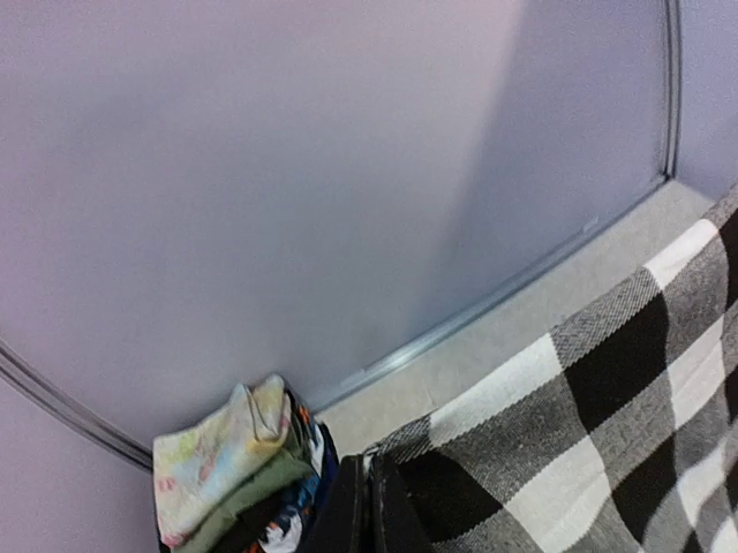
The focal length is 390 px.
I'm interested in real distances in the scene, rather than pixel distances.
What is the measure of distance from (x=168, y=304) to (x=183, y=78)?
10.41 inches

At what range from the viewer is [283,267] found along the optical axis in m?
0.47

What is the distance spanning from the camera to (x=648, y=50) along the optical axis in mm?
494

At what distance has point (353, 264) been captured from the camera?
1.681ft

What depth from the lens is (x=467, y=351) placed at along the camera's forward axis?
57.9 cm

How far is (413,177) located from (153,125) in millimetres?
304

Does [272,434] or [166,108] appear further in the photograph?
[272,434]

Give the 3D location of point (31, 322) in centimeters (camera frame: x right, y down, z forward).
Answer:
(-42.0, 6.5, 36.7)

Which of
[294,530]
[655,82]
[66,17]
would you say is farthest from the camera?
[655,82]

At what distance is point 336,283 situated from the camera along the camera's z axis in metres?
0.52

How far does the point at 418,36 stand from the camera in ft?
1.23

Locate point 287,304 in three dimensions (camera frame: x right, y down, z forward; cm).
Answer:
(-10.3, 4.5, 50.7)

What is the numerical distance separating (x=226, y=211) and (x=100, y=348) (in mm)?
259

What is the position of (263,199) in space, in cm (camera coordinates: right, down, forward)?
(-11.3, -7.8, 41.8)

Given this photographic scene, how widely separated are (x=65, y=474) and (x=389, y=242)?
1.838 ft

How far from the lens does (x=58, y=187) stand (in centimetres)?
31.3

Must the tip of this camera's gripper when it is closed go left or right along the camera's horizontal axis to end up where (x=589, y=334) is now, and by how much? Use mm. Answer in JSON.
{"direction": "right", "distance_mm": 61}

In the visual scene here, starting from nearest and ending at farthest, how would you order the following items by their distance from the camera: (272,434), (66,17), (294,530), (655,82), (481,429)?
(294,530) → (481,429) → (66,17) → (272,434) → (655,82)

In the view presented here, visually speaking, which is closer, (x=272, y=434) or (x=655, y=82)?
(x=272, y=434)

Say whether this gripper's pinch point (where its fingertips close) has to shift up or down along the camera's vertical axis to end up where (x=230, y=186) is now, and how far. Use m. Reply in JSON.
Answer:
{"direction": "up", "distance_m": 0.142}

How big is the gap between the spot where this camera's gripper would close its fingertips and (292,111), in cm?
36.4

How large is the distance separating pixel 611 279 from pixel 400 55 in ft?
1.56

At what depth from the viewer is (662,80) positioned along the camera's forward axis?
1.789 feet

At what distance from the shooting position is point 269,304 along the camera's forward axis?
49.7 centimetres

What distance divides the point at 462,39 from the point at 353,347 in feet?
1.50

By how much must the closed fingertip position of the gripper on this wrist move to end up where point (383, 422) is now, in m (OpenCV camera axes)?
(0.025, 0.170, 0.454)

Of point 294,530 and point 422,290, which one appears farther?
point 422,290
